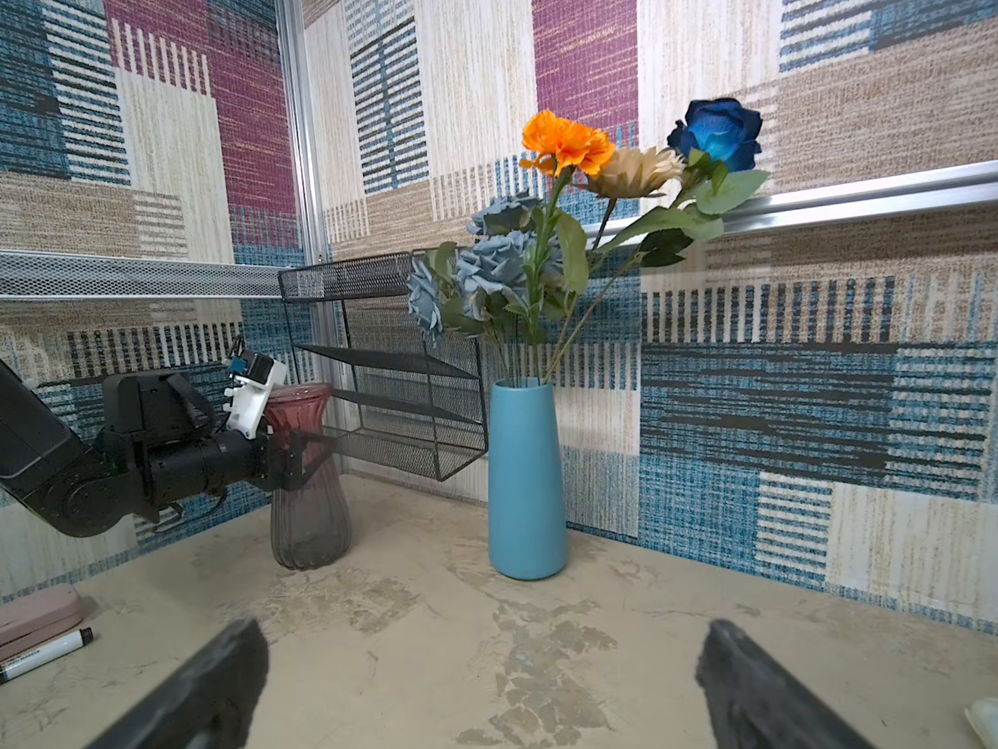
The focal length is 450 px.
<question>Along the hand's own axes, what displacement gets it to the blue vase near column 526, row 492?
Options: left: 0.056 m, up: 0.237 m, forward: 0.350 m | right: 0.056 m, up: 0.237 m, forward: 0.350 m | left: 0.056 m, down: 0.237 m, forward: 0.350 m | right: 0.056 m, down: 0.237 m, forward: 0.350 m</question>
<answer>right: 0.056 m, down: 0.237 m, forward: 0.350 m</answer>
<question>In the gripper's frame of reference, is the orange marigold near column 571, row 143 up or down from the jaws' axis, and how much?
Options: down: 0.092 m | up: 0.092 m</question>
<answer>up: 0.092 m</answer>
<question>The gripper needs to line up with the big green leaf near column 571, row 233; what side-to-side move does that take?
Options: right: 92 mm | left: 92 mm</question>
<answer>right: 92 mm</answer>
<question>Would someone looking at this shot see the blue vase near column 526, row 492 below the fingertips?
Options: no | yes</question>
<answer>no</answer>
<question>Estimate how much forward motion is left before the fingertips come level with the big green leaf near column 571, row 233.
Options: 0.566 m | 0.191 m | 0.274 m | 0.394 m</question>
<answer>0.394 m</answer>
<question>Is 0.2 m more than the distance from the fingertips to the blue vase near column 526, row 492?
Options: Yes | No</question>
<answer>No</answer>
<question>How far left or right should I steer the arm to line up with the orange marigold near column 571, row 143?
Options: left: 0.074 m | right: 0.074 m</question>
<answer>right: 0.074 m</answer>
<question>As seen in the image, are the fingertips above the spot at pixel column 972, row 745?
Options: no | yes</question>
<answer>yes</answer>
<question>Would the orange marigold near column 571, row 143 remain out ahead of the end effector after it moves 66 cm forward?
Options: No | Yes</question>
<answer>No</answer>
